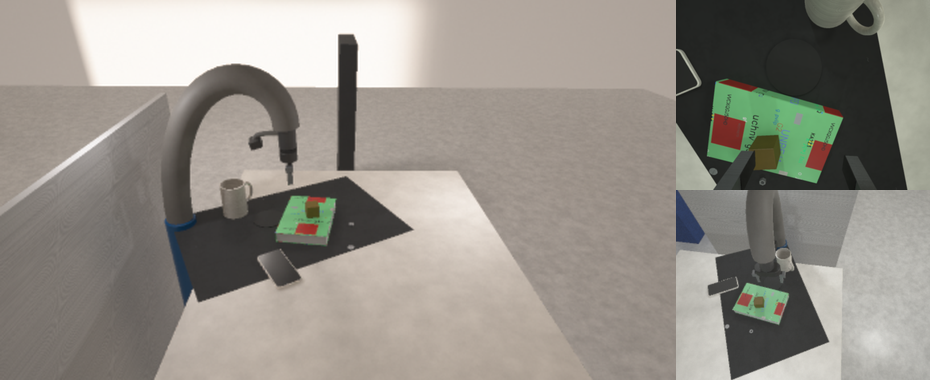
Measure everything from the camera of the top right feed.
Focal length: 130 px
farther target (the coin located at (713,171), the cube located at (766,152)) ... The coin
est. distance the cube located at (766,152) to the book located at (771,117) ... 5.4 centimetres
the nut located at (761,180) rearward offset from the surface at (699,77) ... 5.0 centimetres
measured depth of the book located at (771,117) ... 22.2 centimetres
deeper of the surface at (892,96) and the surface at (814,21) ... The surface at (892,96)
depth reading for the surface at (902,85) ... 23.5 centimetres
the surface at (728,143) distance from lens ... 23.7 centimetres
